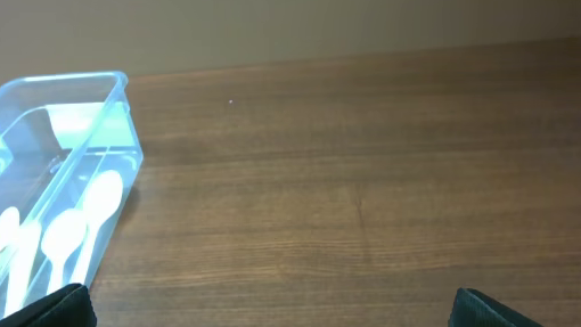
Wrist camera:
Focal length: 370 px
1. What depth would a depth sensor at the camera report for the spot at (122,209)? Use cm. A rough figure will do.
Approx. 36 cm
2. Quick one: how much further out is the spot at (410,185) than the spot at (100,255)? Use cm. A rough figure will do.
Approx. 6 cm
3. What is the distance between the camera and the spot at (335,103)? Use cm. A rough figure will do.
Approx. 49 cm
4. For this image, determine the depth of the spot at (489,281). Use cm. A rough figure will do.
Approx. 29 cm
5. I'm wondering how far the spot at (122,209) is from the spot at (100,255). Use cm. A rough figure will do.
Approx. 6 cm
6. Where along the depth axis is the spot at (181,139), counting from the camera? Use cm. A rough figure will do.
Approx. 44 cm
